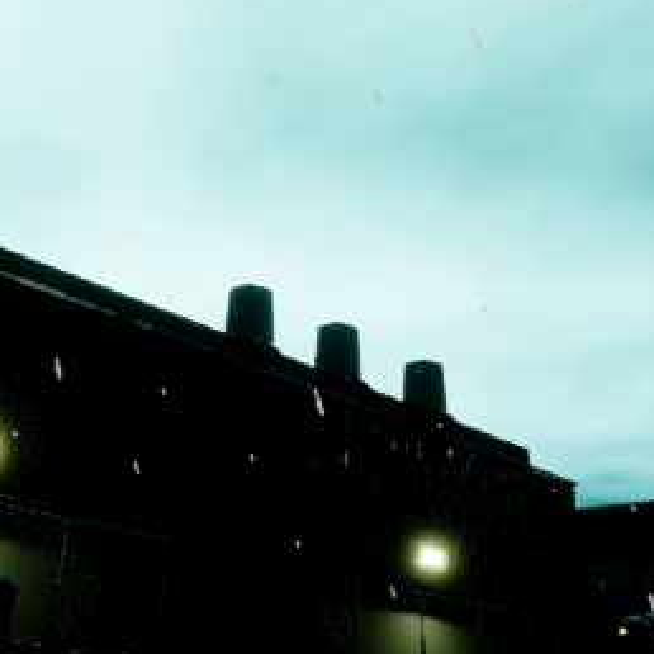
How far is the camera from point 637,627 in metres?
36.2

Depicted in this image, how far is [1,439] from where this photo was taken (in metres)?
9.39

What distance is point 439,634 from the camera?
46.5ft

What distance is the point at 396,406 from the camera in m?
26.4

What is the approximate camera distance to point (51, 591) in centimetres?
955

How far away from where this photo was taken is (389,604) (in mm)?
13511
